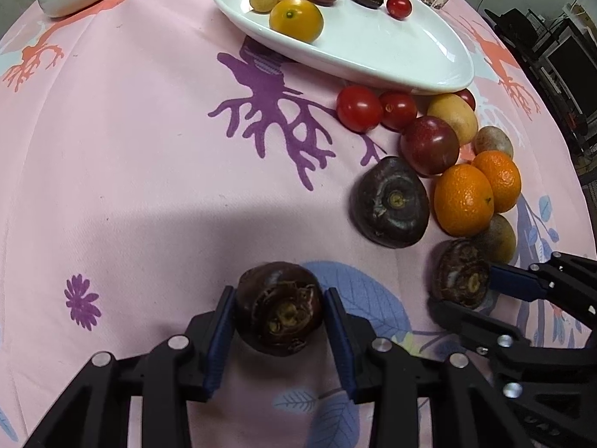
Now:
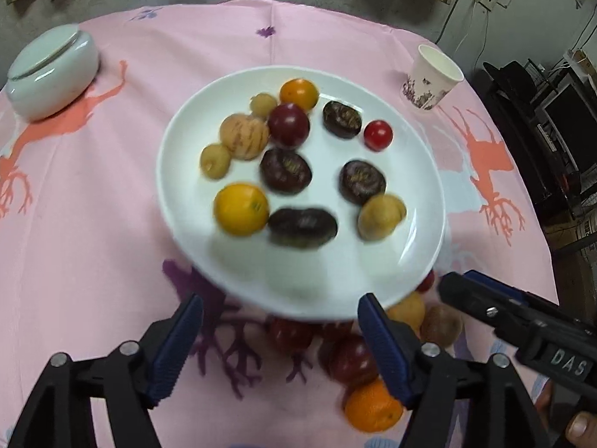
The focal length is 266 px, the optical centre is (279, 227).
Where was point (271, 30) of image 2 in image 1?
out of view
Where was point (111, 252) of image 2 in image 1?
[156, 62]
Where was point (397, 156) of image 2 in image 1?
[418, 24]
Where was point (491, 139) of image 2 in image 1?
[497, 43]
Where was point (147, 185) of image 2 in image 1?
[195, 20]
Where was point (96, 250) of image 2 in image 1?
[138, 64]
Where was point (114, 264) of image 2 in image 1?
[159, 69]
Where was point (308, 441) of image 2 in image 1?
[398, 254]
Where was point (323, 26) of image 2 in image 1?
out of view
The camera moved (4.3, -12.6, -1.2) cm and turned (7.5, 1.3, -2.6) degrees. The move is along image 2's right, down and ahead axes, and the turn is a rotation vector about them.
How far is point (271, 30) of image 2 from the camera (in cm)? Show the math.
Same point in image 1: out of view, so can't triangulate
Depth by eye ≈ 31.4 cm
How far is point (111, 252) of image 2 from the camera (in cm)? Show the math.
Same point in image 1: (156, 62)
Lens distortion: too large to triangulate
Depth by eye ≈ 18.0 cm
